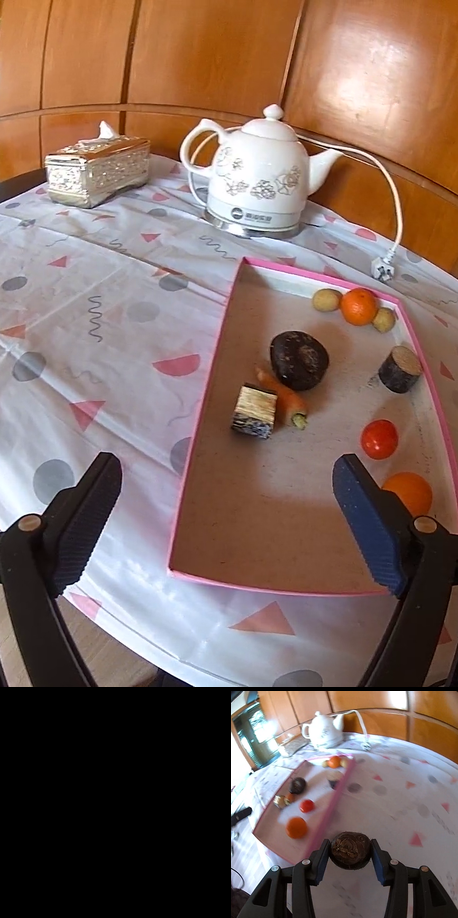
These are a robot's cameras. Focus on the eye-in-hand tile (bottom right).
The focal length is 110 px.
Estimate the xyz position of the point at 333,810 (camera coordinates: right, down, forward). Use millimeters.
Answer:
(-21, 12, 210)

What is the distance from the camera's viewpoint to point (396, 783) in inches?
8.94

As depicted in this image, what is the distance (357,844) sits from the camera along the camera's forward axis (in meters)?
0.10

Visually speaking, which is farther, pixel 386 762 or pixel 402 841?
pixel 386 762

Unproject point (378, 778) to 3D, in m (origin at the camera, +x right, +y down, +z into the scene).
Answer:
(0.081, -0.064, 0.246)

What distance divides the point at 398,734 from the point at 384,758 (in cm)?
18.3

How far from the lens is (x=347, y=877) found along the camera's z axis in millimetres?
130

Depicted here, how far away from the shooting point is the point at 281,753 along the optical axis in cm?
56.8

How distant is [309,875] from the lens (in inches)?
2.46

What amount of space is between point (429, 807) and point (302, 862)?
24.0cm

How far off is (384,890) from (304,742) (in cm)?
78.6

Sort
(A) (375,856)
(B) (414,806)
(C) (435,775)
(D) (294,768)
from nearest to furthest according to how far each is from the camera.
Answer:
1. (A) (375,856)
2. (B) (414,806)
3. (C) (435,775)
4. (D) (294,768)

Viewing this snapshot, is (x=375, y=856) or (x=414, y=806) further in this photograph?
(x=414, y=806)

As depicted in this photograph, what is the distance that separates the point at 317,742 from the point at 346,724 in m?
0.18

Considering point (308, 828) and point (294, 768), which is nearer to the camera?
point (308, 828)

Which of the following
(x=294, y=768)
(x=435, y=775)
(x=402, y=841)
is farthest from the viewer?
(x=294, y=768)

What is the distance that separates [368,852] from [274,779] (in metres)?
0.49

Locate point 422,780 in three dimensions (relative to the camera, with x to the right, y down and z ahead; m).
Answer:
(0.198, -0.066, 0.218)

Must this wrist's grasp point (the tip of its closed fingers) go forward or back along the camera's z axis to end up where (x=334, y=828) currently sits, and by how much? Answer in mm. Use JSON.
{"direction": "forward", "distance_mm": 60}

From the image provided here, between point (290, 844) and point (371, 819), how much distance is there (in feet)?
0.53

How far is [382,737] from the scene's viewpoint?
1.188ft

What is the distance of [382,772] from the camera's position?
259 mm

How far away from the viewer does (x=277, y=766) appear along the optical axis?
1.705ft

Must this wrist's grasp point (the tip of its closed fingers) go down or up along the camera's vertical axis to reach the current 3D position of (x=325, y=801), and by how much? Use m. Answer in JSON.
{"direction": "up", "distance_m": 0.053}

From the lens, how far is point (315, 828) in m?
0.19

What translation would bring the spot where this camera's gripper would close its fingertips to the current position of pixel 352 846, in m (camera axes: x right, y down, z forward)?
(0.000, -0.005, -0.026)

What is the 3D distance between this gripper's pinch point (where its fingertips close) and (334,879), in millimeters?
68
